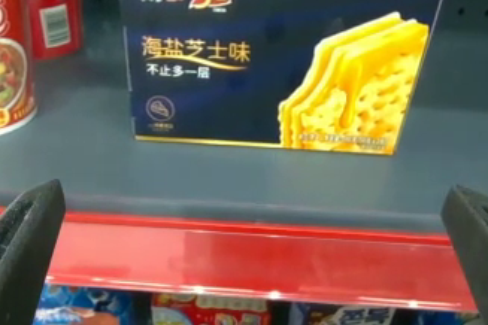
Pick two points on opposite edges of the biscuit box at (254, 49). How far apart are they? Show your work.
True size: about 15.1 cm
Endpoints: (126, 46), (424, 55)
Size in the image = sqrt((424 - 126)^2 + (55 - 46)^2) = 298 px
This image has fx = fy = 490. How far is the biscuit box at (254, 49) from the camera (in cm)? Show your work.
Distance from the camera = focal length * true size / size in the image = 490 * 15.1 / 298 = 24.8 cm
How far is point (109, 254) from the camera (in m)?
0.247
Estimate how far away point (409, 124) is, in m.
0.305
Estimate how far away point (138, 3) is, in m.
0.242
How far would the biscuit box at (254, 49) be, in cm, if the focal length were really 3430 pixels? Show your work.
Distance from the camera = focal length * true size / size in the image = 3430 * 15.1 / 298 = 173.8 cm
